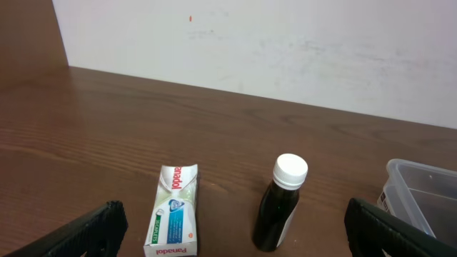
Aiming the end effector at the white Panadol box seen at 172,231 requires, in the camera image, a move down.
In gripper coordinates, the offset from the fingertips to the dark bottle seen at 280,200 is 2 in right, 3 in down and 4 in forward.
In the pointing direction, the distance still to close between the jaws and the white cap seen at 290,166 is 4 in.
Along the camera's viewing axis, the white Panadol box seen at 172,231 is 9 in out.
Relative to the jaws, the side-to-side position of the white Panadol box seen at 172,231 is 2 in left.
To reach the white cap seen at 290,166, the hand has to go right.
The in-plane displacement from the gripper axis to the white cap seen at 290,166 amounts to 2 in right and 2 in down.
